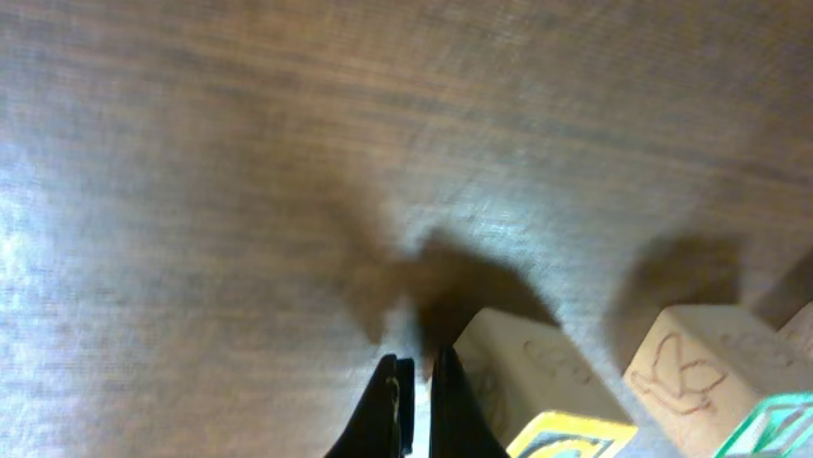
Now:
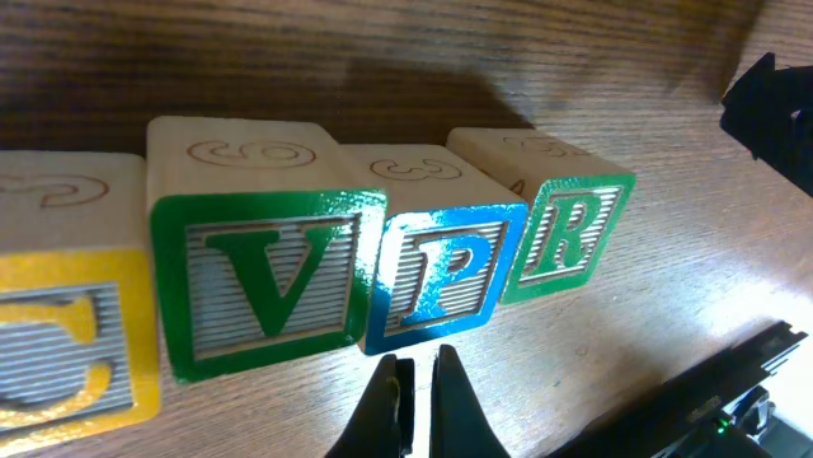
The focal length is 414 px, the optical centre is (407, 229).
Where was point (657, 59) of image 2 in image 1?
out of view
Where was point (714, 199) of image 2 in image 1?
out of view
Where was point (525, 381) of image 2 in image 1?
out of view
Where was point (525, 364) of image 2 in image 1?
out of view
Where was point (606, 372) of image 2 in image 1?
out of view
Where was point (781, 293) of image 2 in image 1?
out of view
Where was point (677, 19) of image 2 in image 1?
out of view
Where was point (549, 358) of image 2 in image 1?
out of view
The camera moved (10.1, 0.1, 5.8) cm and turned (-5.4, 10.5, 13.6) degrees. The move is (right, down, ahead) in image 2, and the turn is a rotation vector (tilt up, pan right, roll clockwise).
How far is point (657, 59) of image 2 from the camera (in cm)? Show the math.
In image 1: out of view, so can't triangulate
Depth by eye ≈ 11.9 cm
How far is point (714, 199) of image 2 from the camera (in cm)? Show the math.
In image 1: out of view, so can't triangulate
Depth by eye ≈ 18.5 cm
